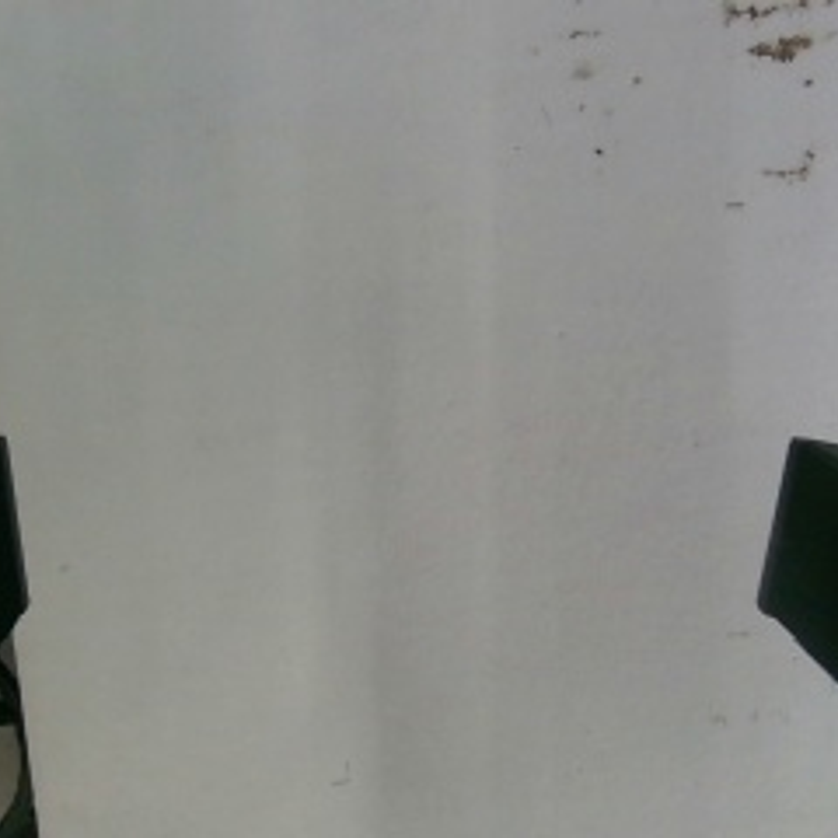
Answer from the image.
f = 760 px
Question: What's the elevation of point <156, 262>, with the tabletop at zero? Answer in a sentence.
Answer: It's 0 millimeters up.

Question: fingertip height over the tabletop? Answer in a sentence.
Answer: The drop is 112 millimeters.

